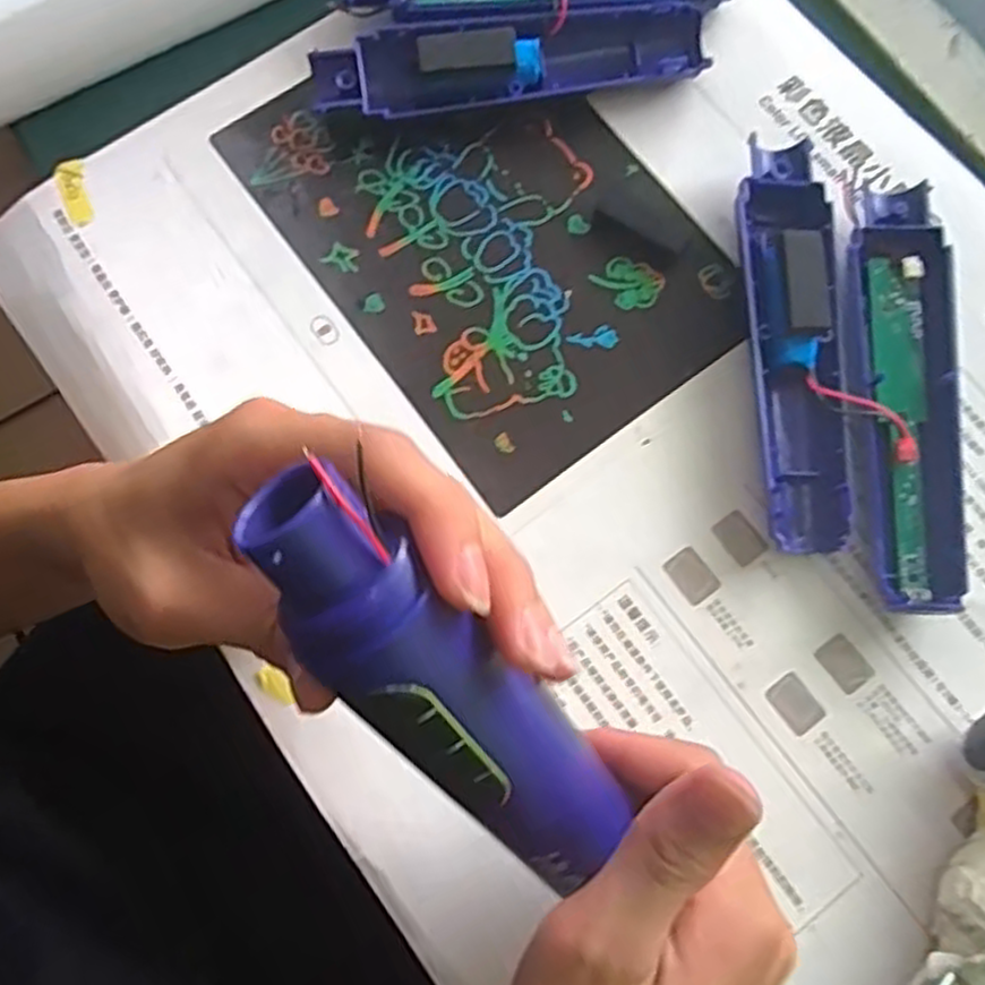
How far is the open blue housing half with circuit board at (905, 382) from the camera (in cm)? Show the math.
Edge pixels: (894, 193), (913, 611)
True size ~ 16.3 cm
Size in the image = sqrt((913 - 894)**2 + (611 - 193)**2) = 418 px
Focal length ~ 810 px
Depth = focal length * true size / size in the image = 810 * 16.3 / 418 = 31.6 cm
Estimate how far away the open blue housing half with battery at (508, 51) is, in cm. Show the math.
Edge pixels: (310, 59), (709, 59)
True size ~ 17.1 cm
Size in the image = 709 - 310 = 399 px
Depth = focal length * true size / size in the image = 810 * 17.1 / 399 = 34.7 cm
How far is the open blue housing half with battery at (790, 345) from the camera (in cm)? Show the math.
Edge pixels: (777, 151), (820, 552)
True size ~ 15.9 cm
Size in the image = sqrt((820 - 777)**2 + (552 - 151)**2) = 403 px
Depth = focal length * true size / size in the image = 810 * 15.9 / 403 = 32.0 cm
